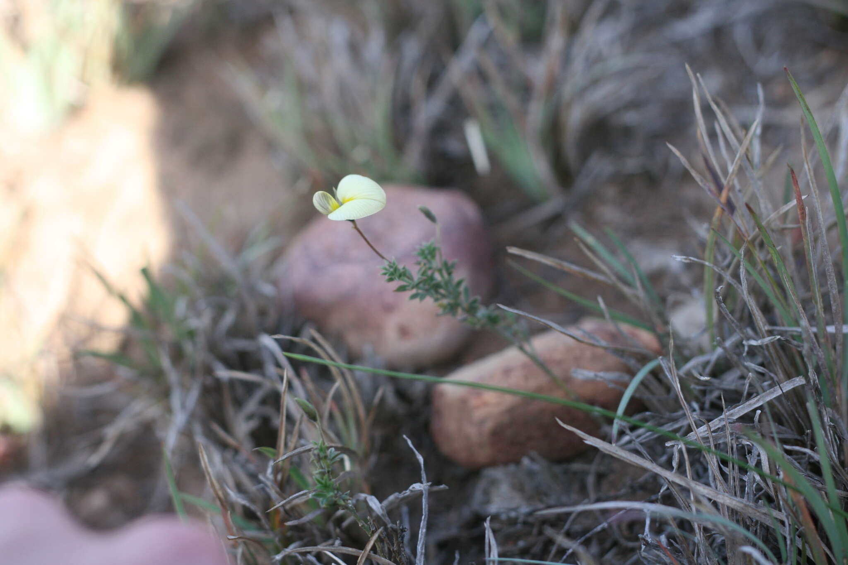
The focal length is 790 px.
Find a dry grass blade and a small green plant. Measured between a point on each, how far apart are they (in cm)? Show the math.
Dry grass blade: pixel (680, 479), depth ≈ 13.7 cm
Small green plant: pixel (445, 289), depth ≈ 16.2 cm
Difference in the image plane ≈ 5.2 cm
Depth difference = 16.2 − 13.7 = 2.5 cm
Distance = √(difference in the image plane² + depth difference²) = √(5.2² + 2.5²) = 5.8 cm
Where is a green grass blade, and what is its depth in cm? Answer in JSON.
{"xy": [545, 398], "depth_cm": 14.4}
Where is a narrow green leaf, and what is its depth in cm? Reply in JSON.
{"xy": [631, 392], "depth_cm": 16.1}
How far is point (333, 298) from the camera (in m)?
0.234
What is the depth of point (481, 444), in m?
0.196
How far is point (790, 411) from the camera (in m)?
0.157
